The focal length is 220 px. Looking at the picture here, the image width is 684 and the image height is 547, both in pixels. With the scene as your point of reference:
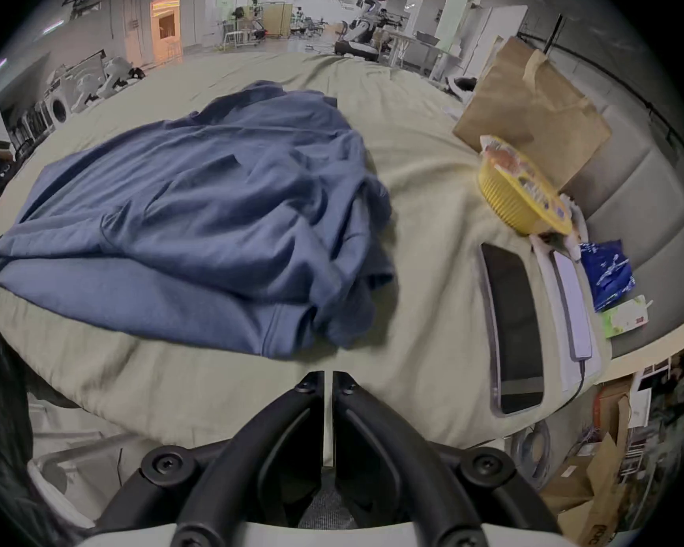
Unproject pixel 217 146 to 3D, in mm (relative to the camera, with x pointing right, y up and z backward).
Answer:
(-137, 144, -201)

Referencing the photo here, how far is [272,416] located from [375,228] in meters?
0.16

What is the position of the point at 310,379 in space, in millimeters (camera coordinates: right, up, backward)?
(-14, -47, -92)

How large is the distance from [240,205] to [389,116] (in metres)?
0.32

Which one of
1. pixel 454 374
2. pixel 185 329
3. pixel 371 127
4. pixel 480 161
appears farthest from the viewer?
pixel 480 161

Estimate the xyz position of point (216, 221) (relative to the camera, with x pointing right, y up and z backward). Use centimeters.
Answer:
(-9.4, 4.0, -15.0)

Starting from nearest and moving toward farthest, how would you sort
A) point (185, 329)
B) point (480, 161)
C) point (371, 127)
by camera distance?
1. point (185, 329)
2. point (371, 127)
3. point (480, 161)

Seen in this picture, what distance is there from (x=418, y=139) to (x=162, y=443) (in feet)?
1.47

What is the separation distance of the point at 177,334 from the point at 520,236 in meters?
0.38

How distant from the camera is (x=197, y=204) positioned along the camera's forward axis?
6.02 inches

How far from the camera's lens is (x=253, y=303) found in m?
0.14

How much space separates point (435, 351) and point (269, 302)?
12.0 cm

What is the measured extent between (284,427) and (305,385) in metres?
0.03

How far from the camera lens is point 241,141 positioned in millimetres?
210

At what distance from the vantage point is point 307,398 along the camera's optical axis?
0.08 meters

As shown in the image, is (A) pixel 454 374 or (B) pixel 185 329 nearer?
(B) pixel 185 329

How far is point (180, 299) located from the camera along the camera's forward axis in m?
0.12

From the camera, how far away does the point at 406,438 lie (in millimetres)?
54

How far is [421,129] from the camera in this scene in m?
0.32

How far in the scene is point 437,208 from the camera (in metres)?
0.22

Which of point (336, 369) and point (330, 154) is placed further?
point (330, 154)

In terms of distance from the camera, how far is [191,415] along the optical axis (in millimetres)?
97

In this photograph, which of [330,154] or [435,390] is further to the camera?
[330,154]
